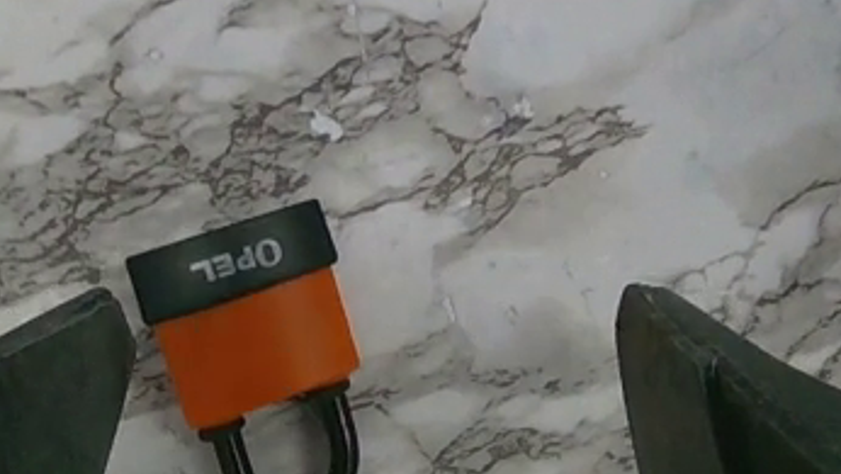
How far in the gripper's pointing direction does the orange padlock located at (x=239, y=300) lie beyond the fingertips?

~0.036 m

